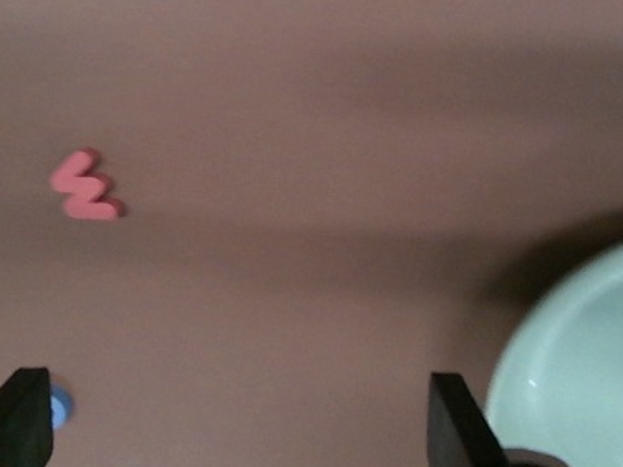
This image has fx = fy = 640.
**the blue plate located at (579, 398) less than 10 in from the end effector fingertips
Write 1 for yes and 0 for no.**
1

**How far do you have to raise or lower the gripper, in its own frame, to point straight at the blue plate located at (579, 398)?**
2.9 in down

